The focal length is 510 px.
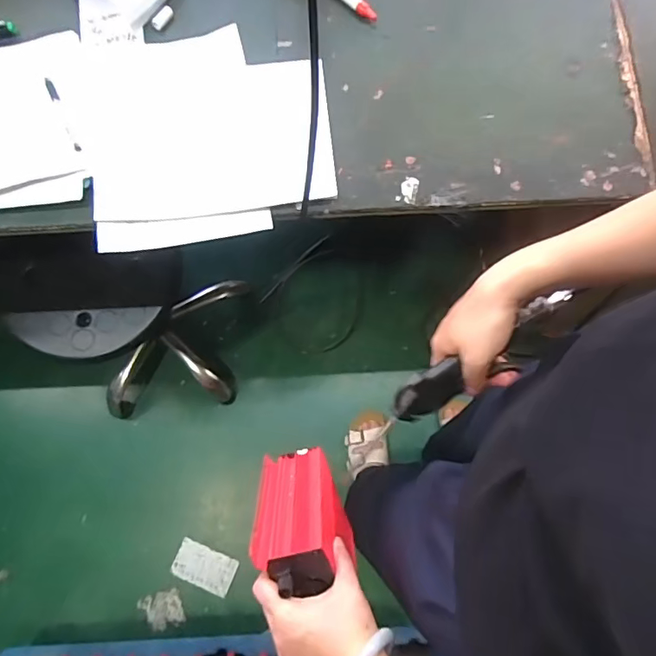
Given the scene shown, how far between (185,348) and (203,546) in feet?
1.540

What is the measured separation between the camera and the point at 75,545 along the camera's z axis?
1180 millimetres

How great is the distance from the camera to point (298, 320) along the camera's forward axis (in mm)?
1292

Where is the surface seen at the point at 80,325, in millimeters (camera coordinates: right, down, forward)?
(-412, -4, 846)

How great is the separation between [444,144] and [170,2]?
0.407 metres

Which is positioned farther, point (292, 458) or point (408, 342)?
point (408, 342)

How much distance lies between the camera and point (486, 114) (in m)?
0.646

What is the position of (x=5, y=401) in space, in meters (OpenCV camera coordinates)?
(-0.782, 0.180, 1.235)

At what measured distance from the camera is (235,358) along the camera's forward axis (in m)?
1.271

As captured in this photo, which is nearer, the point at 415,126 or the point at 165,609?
the point at 415,126

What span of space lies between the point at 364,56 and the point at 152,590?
118.3cm

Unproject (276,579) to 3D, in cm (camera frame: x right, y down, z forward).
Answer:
(-4.8, 23.5, 47.7)

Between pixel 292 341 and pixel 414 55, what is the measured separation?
0.762 m

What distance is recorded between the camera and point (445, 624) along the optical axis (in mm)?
414

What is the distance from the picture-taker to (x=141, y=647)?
104.5 cm

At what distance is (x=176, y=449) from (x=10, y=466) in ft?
1.256

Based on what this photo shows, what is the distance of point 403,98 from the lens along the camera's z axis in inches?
25.68

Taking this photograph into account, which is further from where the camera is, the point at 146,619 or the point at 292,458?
the point at 146,619

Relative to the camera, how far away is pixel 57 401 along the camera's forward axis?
4.038ft

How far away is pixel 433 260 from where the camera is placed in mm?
1300

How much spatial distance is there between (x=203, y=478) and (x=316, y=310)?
496 millimetres
